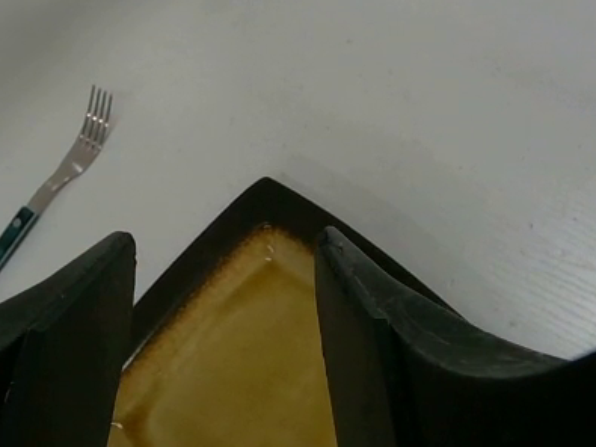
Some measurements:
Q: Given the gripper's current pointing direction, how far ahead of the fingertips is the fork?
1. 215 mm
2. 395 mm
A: 1. 215 mm
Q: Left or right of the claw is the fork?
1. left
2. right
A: 1. left
